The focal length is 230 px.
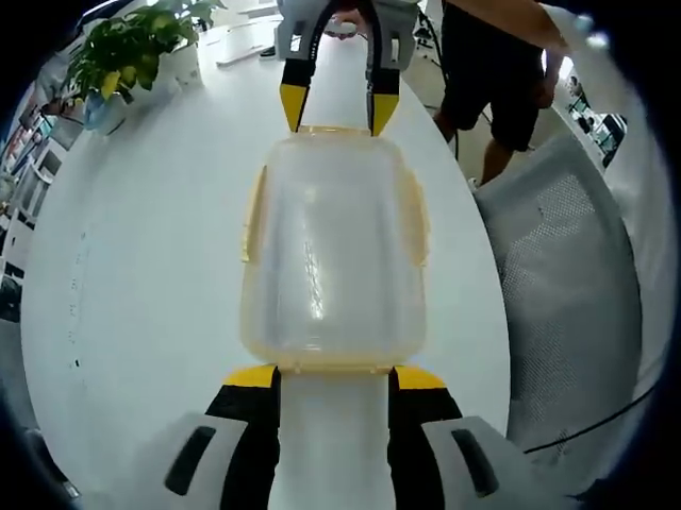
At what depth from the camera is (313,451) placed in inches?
5.79

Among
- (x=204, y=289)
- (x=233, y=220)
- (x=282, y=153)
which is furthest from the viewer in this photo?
(x=282, y=153)

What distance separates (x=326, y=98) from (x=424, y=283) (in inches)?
12.35

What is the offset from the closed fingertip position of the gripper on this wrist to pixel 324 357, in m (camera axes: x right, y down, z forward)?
(-0.008, 0.028, 0.052)

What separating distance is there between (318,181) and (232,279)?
0.13 metres

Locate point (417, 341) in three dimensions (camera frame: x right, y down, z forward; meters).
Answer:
(0.073, 0.071, 0.187)

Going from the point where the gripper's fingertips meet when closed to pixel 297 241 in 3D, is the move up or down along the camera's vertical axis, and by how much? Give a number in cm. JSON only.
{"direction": "up", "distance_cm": 7.0}

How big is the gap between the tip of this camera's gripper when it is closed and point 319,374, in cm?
6.5

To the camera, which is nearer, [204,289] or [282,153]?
[204,289]

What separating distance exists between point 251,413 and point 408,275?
0.578 feet

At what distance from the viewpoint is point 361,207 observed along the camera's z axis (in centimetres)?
21.8

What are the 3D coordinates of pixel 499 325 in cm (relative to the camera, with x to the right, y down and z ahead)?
(18.3, 7.0, 19.8)

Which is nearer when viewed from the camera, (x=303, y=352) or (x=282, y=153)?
(x=303, y=352)

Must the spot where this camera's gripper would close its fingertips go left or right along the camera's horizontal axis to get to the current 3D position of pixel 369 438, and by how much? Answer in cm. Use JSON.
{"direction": "right", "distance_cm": 3.2}

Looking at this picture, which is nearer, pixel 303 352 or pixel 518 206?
pixel 303 352

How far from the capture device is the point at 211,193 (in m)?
0.22

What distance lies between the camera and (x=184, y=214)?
20.9cm

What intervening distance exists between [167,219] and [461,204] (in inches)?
13.99

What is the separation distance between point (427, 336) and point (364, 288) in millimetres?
75

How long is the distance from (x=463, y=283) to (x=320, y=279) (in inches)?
5.80

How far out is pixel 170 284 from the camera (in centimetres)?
18.4

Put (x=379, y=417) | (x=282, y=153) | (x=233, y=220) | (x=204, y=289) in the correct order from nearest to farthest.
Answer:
1. (x=379, y=417)
2. (x=204, y=289)
3. (x=233, y=220)
4. (x=282, y=153)

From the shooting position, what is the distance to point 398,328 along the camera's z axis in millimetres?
189

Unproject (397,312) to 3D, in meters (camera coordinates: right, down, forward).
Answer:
(0.054, 0.045, 0.193)

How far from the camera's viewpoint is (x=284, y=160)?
233 millimetres

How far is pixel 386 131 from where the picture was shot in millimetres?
271

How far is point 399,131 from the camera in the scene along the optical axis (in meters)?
0.27
